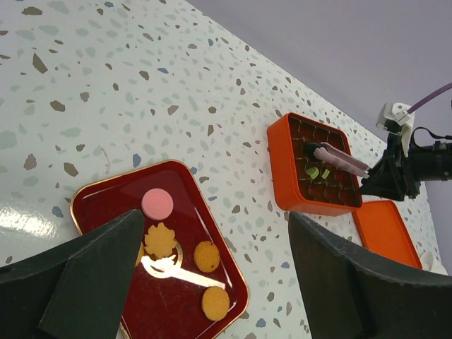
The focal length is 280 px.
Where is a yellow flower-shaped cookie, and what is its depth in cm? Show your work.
Pixel: (159, 239)
Endpoints: (153, 253), (167, 228)
Size in the image = sqrt((167 - 153)^2 + (253 - 228)^2) = 29 px
True size: about 3.6 cm
Distance from the camera = focal length * true size / size in the image = 280 * 3.6 / 29 = 34.8 cm
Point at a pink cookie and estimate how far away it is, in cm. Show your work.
Pixel: (157, 204)
Endpoints: (141, 204), (173, 204)
Size in the image = 173 - 141 = 32 px
True size: about 4.4 cm
Distance from the camera = focal length * true size / size in the image = 280 * 4.4 / 32 = 38.5 cm
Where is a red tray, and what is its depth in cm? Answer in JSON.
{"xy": [162, 308], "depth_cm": 33.8}
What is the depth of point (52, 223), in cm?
31.3
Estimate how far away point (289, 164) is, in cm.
49.1
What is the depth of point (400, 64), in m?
0.645
